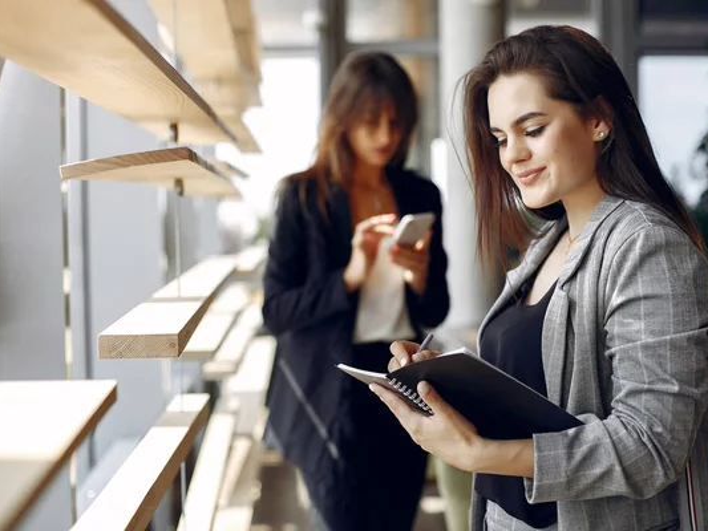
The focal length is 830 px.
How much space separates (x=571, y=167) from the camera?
122cm

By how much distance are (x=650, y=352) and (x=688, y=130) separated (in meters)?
5.89

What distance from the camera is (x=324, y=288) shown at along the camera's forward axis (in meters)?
2.06

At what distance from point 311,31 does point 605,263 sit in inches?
201

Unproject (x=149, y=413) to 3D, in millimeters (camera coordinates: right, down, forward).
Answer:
(-673, 487, 2719)

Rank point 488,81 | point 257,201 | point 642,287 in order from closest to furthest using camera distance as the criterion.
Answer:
point 642,287
point 488,81
point 257,201

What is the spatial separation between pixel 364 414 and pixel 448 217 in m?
3.19

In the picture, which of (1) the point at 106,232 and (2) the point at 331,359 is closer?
(2) the point at 331,359

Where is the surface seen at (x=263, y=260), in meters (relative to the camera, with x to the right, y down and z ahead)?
(-0.41, -0.02, 3.77)

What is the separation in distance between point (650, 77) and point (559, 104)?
18.2 ft

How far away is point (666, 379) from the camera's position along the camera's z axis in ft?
3.40

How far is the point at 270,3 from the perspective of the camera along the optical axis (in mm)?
5920

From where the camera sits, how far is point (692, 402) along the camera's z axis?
41.3 inches

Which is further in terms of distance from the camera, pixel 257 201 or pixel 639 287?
pixel 257 201

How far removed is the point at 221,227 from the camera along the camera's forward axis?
5513 mm

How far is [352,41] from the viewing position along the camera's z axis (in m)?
5.93

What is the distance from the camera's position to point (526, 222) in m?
1.52

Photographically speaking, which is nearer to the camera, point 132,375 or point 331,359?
point 331,359

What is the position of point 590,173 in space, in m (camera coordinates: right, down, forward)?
(0.36, -0.14, 1.25)

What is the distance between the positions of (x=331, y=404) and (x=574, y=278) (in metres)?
0.99

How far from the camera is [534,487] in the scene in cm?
109

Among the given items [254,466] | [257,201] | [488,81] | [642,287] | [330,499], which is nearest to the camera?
[642,287]

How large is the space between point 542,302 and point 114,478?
0.68 meters
